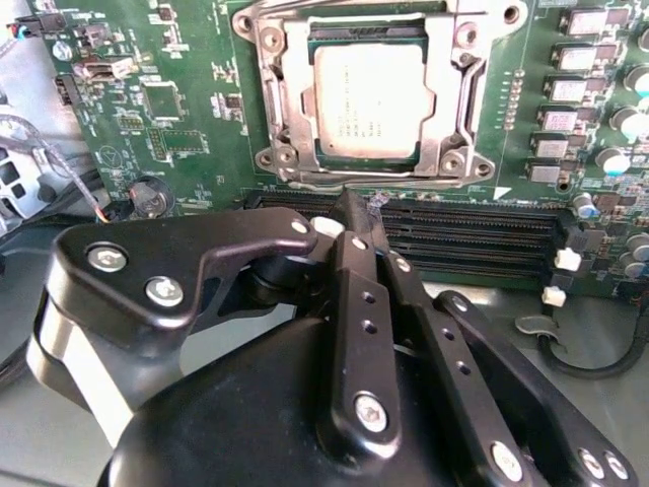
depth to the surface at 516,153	6.2 in.
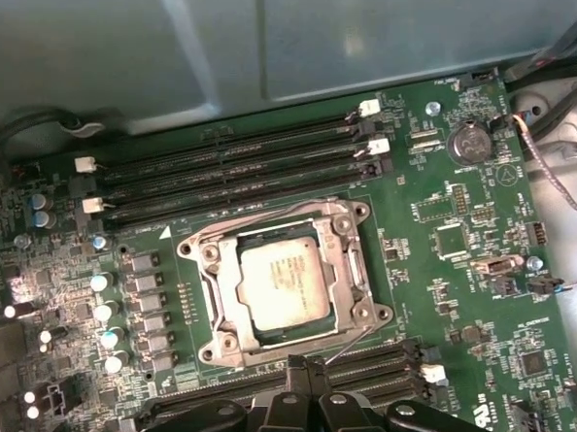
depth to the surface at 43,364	7.6 in.
